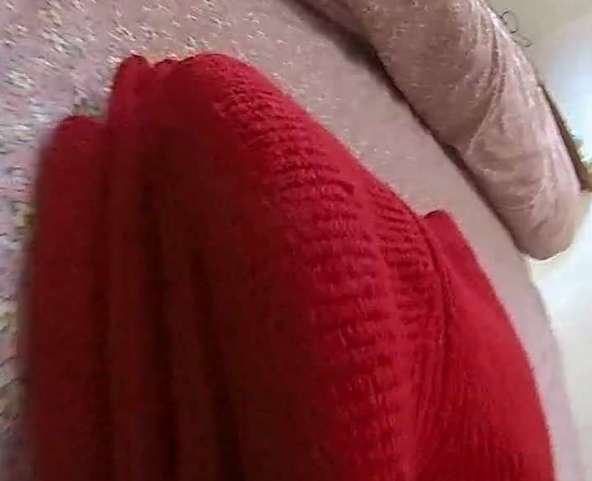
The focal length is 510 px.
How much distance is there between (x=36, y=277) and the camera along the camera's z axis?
126 millimetres

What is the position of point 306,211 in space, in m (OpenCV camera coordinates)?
(0.002, -0.006, 0.105)

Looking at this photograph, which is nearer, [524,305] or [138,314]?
[138,314]

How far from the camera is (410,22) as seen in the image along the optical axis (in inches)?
19.56

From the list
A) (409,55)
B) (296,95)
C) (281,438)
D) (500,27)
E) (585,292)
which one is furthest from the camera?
(585,292)

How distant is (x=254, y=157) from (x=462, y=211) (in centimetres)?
53.8

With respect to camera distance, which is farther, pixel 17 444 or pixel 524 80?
pixel 524 80

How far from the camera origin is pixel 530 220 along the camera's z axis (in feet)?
2.794

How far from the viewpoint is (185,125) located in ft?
0.408

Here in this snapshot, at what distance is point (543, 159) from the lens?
80.4cm

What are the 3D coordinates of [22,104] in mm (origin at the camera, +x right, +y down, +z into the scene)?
(-91, -52, 156)

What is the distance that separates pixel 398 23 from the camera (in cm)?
49.4

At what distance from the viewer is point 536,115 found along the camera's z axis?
2.555 ft

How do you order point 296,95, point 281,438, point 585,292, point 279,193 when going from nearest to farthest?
point 281,438 → point 279,193 → point 296,95 → point 585,292

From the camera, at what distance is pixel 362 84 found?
1.622 ft

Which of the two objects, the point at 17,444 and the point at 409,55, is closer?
the point at 17,444

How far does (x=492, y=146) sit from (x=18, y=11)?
2.101ft

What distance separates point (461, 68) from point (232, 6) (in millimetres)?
323

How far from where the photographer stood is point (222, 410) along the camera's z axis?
9.7 cm

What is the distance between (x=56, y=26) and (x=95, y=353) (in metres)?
0.154

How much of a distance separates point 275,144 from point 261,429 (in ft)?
0.202

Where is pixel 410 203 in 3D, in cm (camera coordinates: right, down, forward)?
(10.1, -3.5, 44.1)

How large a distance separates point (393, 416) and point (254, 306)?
34 mm
